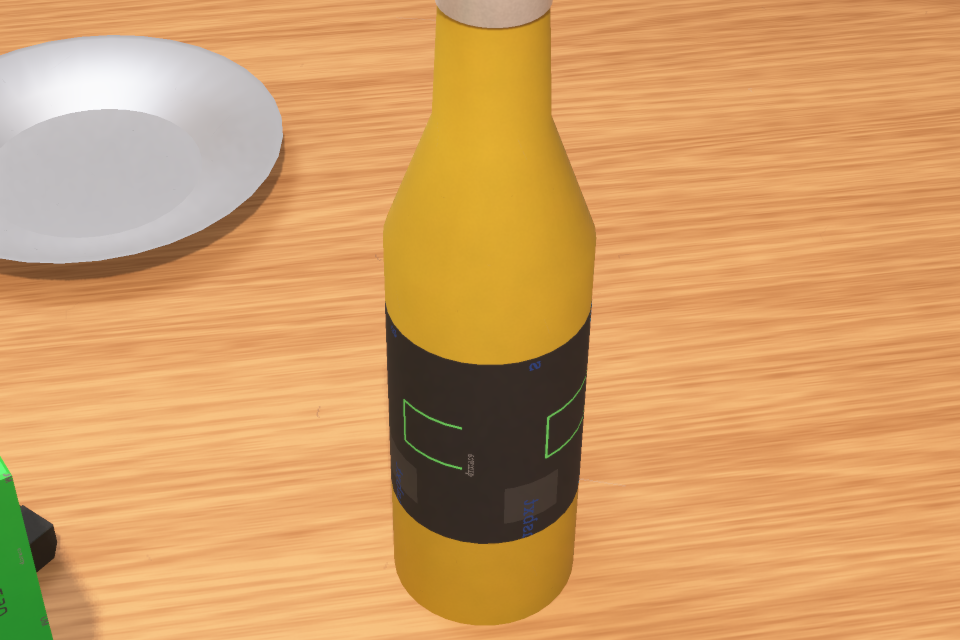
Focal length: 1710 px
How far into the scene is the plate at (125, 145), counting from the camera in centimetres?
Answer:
73.6 centimetres.
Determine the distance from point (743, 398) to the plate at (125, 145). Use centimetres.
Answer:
29.1 centimetres.
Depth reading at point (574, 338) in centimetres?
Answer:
48.2 centimetres.
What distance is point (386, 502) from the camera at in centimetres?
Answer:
58.8 centimetres.
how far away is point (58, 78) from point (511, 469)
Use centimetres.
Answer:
35.8 centimetres.
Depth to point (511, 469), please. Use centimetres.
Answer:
50.1 centimetres.
